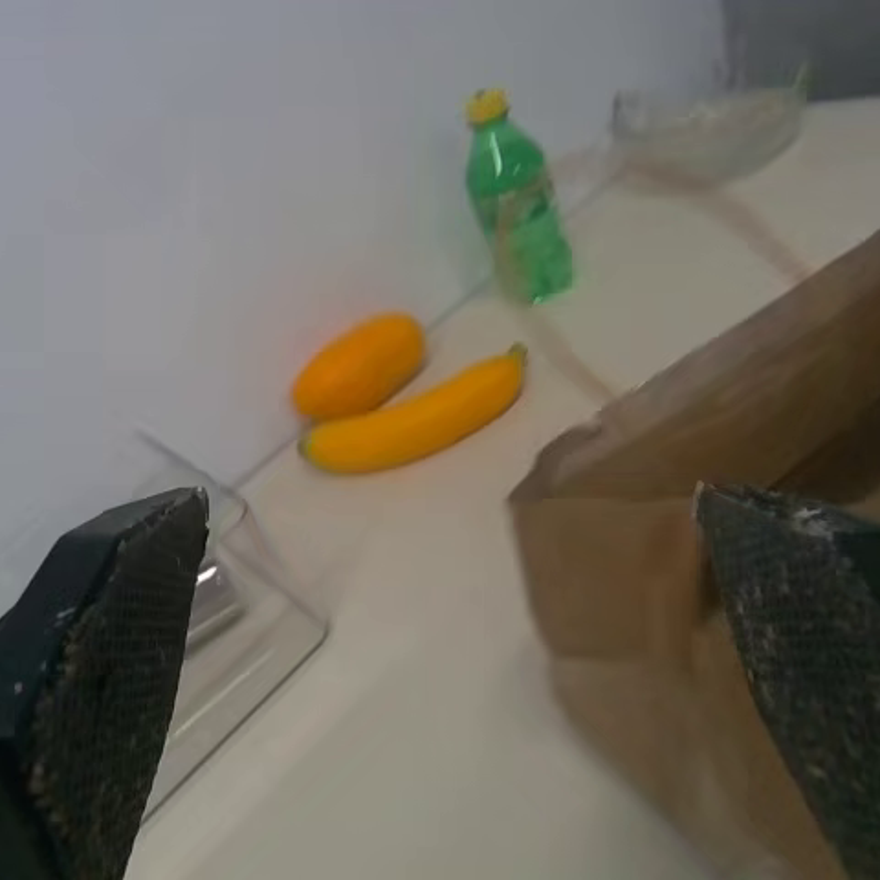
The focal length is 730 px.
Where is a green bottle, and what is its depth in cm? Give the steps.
Location: (508, 178)
Edge pixels: (483, 93), (542, 299)
Span in the image = √((542 − 483)² + (299 − 93)²) = 214 px
Real span ≈ 16.3 cm
Depth = focal length × real span ÷ span in the image = 730 × 16.3 ÷ 214 = 55.6 cm
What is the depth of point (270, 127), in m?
0.506
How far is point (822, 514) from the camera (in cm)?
8.0
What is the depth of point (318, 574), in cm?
44.0
